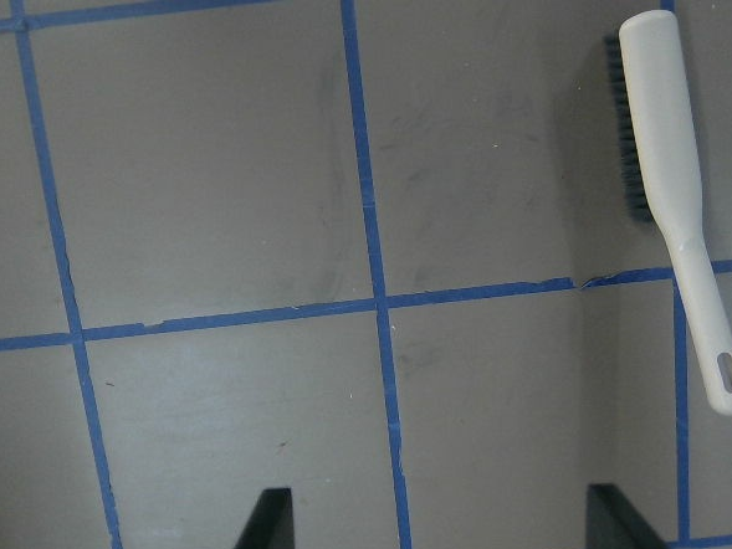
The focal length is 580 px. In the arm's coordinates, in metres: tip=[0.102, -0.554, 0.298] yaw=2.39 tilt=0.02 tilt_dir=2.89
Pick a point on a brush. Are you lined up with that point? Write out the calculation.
Brush: at (661, 179)
Going straight down, the gripper lands at: (407, 337)
Error right in the picture: about 0.173 m
Error up in the picture: about 0.112 m
Picture right, in the arm's axes = (cos(yaw), sin(yaw)) = (cos(2.39), sin(2.39)) = (-0.731, 0.683)
Picture up, in the arm's axes = (-sin(yaw), cos(yaw)) = (-0.683, -0.731)
Move = error right * picture right + error up * picture up = 0.173 * (-0.731, 0.683) + 0.112 * (-0.683, -0.731) = (-0.203, 0.036) m
Target = tip + move = (0.102, -0.554) + (-0.203, 0.036) = (-0.101, -0.518) m
Distance to move = sqrt((-0.203)^2 + 0.036^2) = 0.206 m
Lined up (within 0.02 m)? 0.206 >= 0.02, so no
